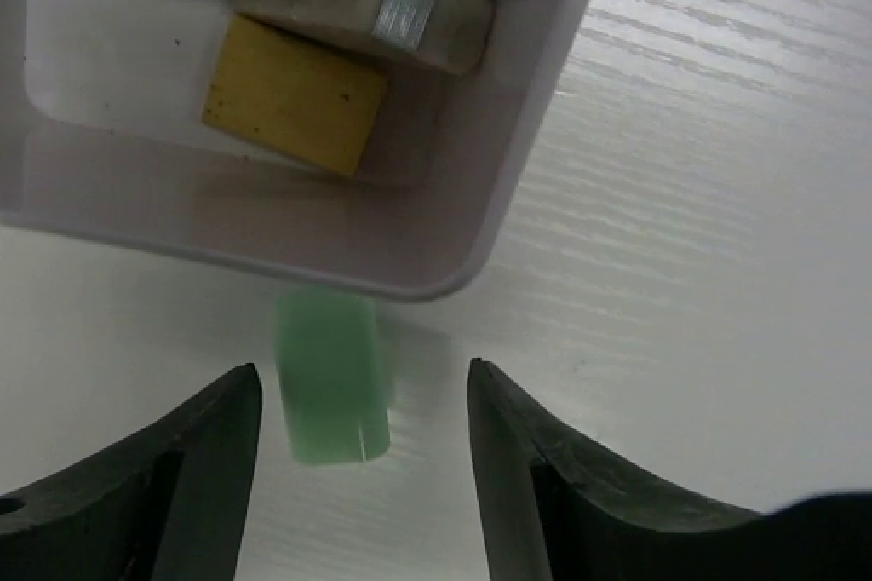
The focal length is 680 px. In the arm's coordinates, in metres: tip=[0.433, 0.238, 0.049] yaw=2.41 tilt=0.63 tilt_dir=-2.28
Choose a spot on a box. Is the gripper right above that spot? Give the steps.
Box: pixel (33, 28)
Going straight down, the gripper lands at: (363, 371)
Gap right in the image ≈ -0.070 m
Gap up in the image ≈ 0.076 m
Image right, in the arm's axes = (cos(yaw), sin(yaw)) = (cos(2.41), sin(2.41)) = (-0.744, 0.668)
Image up, in the arm's axes = (-sin(yaw), cos(yaw)) = (-0.668, -0.744)
Move = gap right × image right + gap up × image up = -0.070 × (-0.744, 0.668) + 0.076 × (-0.668, -0.744) = (0.001, -0.103) m
New position = tip + move = (0.433, 0.238) + (0.001, -0.103) = (0.434, 0.135) m
Length of the move = √(0.001² + (-0.103)²) = 0.103 m
Lined up (within 0.02 m)? 0.103 ≥ 0.02, so no
